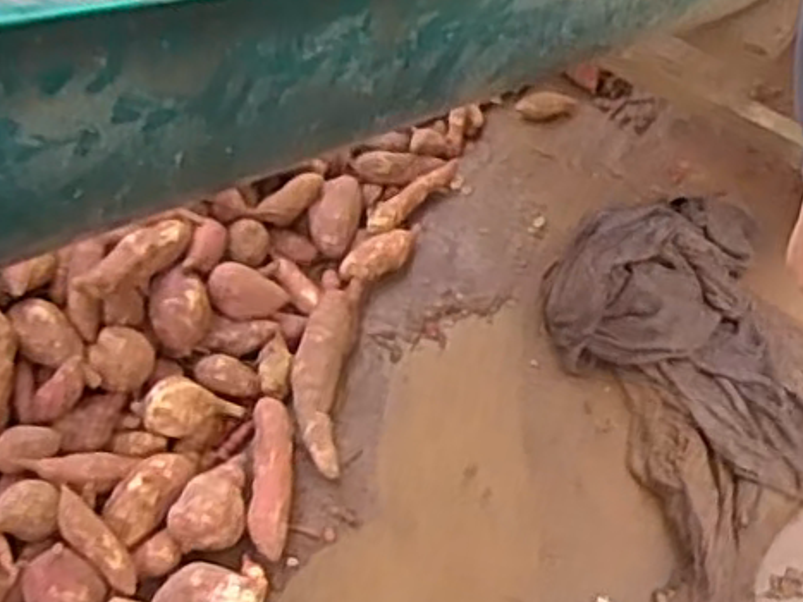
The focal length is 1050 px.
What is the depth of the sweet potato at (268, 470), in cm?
137.6
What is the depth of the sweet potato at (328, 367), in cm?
147.7
